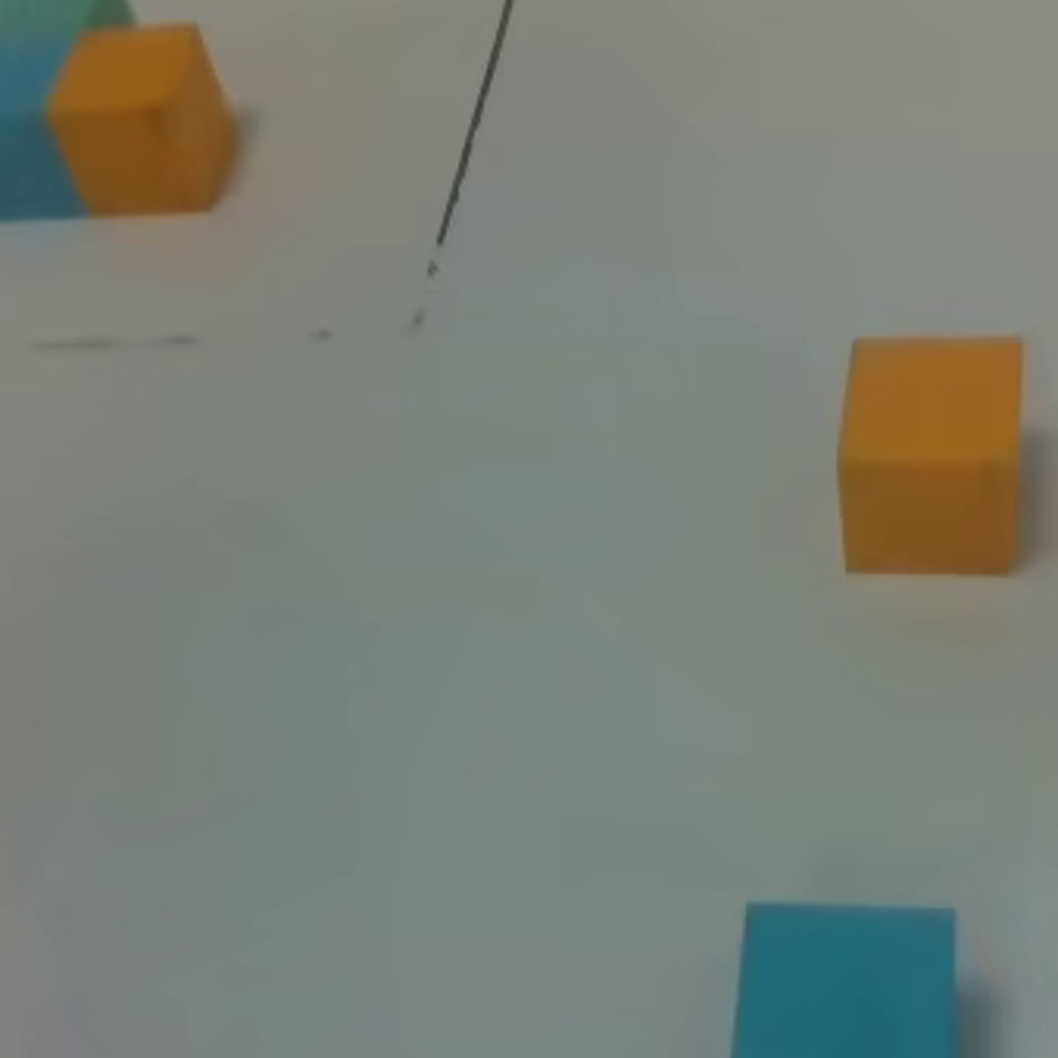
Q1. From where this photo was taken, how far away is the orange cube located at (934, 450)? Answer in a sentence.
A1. It's roughly 0.433 m from the lens.

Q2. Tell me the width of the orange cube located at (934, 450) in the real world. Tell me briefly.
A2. 0.040 m or so.

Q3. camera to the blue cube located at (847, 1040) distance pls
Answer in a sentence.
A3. The camera is 0.353 m from the blue cube located at (847, 1040).

